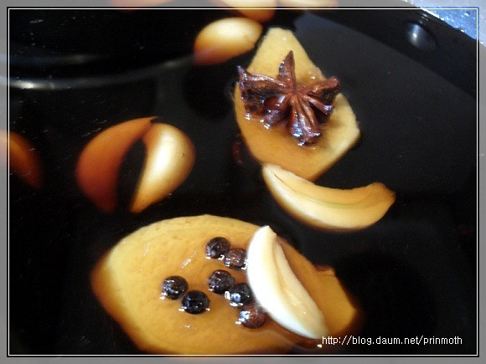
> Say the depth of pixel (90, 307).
16cm
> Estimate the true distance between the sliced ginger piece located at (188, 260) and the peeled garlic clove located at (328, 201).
3cm
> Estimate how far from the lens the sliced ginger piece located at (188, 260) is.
16cm
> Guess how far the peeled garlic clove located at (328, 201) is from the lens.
17cm
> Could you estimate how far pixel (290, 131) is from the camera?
19cm
